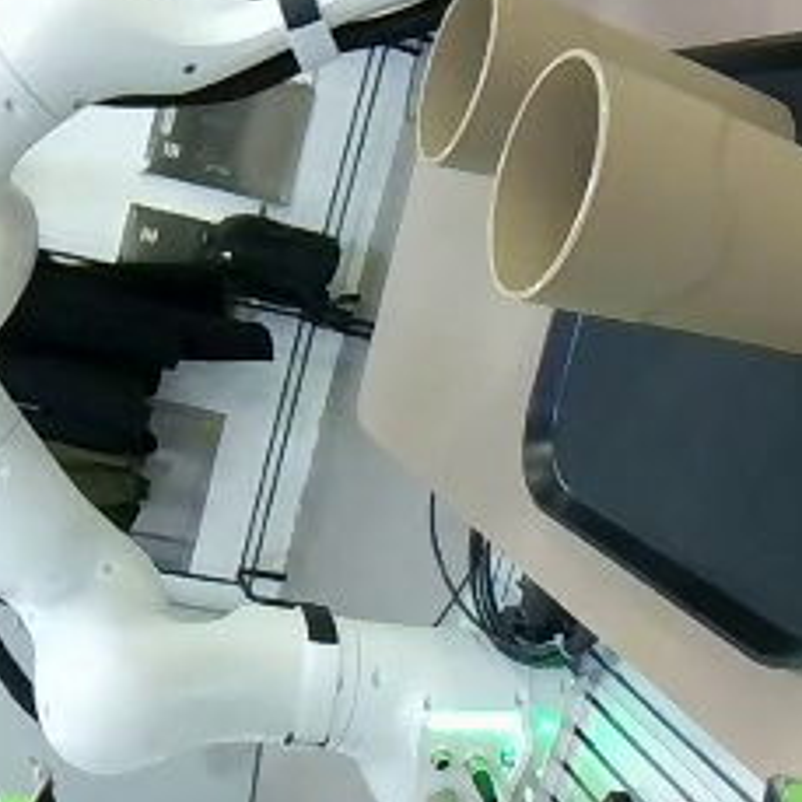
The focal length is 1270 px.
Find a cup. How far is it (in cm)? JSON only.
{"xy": [649, 208], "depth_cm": 38.2}
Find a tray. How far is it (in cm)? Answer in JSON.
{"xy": [744, 474], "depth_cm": 55.1}
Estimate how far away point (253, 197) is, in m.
4.270
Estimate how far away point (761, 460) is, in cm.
53.7
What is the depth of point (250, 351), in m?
4.101
